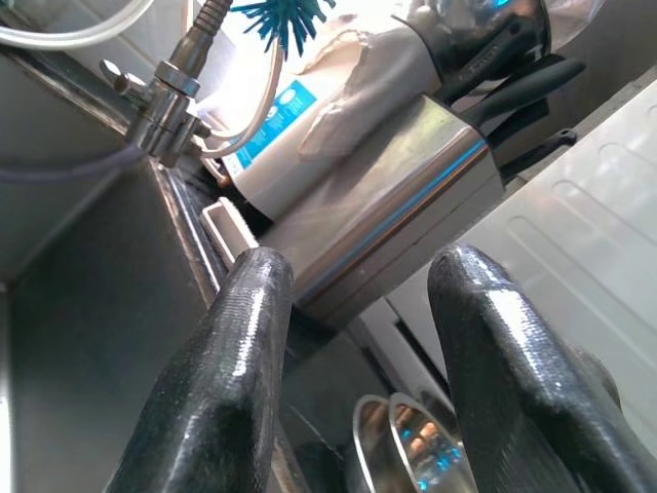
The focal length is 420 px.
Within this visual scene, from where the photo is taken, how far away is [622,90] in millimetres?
607

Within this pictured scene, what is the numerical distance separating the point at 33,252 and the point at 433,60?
1.462 ft

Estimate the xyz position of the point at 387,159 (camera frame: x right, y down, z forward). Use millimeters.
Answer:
(53, -79, 378)

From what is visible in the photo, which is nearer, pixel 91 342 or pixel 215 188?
pixel 91 342

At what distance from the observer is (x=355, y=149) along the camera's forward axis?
404 mm

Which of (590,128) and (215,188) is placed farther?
(590,128)

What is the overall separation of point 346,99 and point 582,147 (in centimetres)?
42.0

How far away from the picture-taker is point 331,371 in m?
0.351

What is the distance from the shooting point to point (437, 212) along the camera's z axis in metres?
0.376

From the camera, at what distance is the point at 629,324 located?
50.1 centimetres

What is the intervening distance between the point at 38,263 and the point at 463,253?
44.9cm

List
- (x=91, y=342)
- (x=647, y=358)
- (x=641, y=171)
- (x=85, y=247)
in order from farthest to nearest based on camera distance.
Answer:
1. (x=641, y=171)
2. (x=647, y=358)
3. (x=85, y=247)
4. (x=91, y=342)

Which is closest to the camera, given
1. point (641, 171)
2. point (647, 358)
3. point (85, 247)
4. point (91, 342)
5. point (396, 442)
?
point (396, 442)

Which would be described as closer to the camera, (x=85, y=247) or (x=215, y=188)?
(x=85, y=247)

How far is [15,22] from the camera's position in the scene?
31.0 centimetres

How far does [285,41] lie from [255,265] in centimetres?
23.1

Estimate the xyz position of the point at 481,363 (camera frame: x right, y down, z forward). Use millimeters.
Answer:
(26, 20, 69)

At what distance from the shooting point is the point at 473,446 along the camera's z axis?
0.240ft

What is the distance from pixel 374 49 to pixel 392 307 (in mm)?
379

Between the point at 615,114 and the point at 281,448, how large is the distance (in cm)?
65.5

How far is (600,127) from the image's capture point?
0.597m

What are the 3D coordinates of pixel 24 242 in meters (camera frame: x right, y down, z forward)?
(-0.306, -0.002, 0.405)

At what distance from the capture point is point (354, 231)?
1.197 ft
